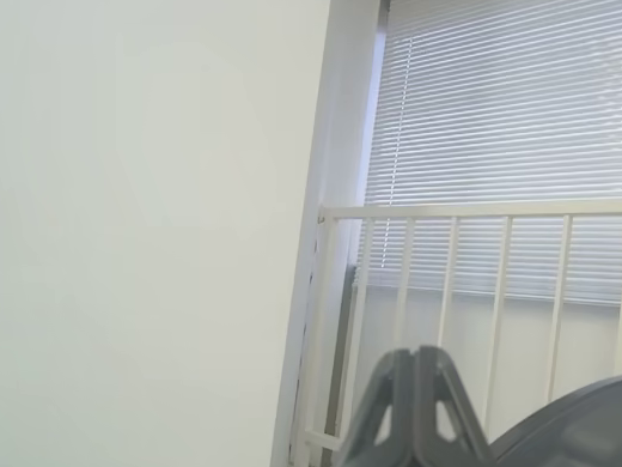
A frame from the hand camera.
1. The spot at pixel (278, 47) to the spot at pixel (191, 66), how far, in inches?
7.9 in
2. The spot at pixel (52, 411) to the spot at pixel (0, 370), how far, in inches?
5.5 in
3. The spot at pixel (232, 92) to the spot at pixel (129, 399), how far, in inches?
29.3 in
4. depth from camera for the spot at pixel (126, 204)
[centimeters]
I'd say 142.4 cm.
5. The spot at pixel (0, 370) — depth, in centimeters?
About 140.7 cm.
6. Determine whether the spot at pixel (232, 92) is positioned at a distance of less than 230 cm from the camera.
Yep
